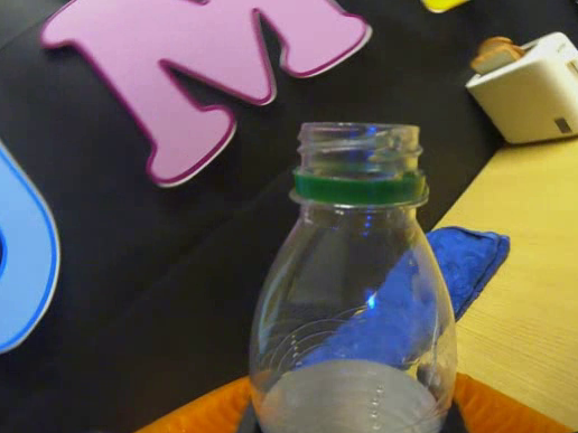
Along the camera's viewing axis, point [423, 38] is 433 millimetres out.
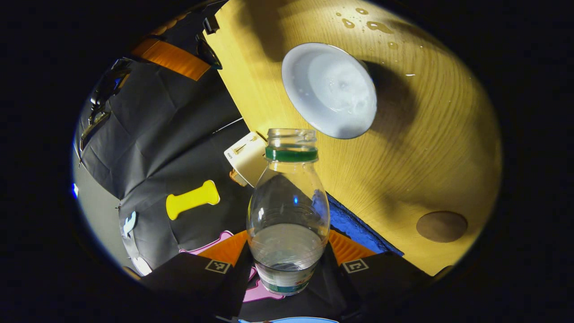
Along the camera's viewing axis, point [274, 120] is 358 millimetres out.
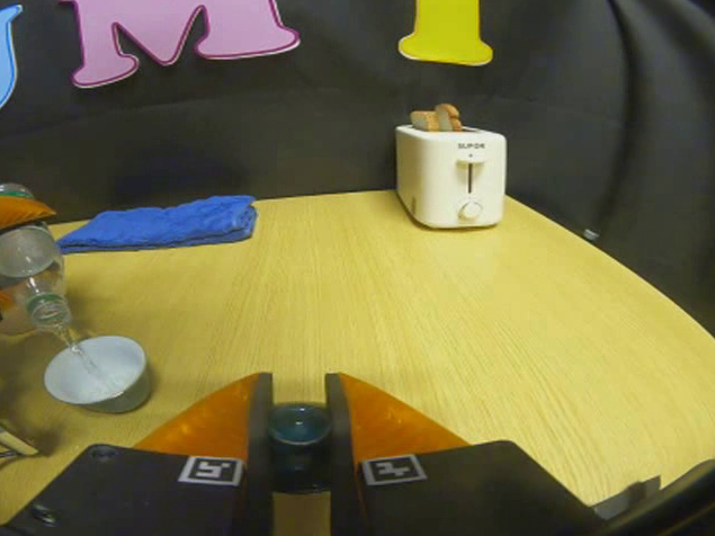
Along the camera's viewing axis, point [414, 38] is 522 millimetres out.
